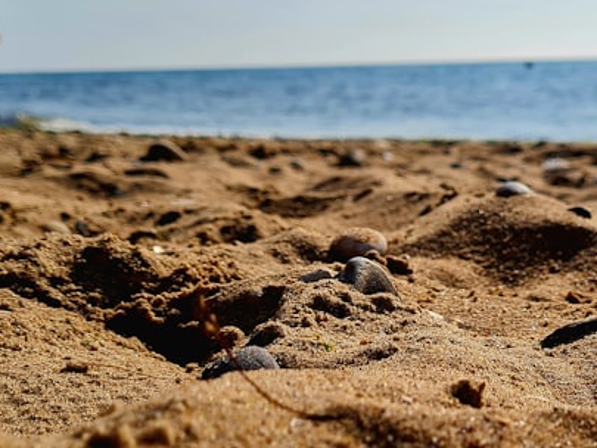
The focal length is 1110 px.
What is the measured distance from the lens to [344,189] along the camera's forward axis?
5870 millimetres

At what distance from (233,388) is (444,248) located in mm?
2294

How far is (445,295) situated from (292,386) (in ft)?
5.30

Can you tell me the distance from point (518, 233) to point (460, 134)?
1173 centimetres

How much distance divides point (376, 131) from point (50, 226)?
12427 mm

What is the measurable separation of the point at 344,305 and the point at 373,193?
7.88 feet

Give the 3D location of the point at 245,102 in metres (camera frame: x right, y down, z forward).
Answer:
(-1.30, -3.07, 29.52)

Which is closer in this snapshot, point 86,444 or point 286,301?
point 86,444

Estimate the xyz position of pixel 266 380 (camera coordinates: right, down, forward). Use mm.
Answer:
(-61, 296, 2108)

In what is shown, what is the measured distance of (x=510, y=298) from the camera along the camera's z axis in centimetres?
368

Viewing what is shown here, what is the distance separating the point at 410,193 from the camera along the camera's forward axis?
17.4 ft

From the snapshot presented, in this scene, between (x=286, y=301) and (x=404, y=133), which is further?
(x=404, y=133)

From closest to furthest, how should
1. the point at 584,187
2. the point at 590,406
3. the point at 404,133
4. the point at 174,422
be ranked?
the point at 174,422 → the point at 590,406 → the point at 584,187 → the point at 404,133

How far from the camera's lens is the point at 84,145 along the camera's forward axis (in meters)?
7.86

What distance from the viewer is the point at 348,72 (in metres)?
71.4

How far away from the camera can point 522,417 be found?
80.3 inches

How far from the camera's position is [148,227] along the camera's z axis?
461 cm

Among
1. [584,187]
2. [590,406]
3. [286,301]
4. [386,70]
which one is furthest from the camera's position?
[386,70]

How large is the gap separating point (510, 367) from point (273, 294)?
91cm

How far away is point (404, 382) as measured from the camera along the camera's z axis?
88.3 inches

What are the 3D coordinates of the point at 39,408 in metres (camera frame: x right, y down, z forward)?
(-0.55, 0.40, 2.47)

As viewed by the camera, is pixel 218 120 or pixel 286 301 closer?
pixel 286 301

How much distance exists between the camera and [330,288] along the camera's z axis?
3.26m
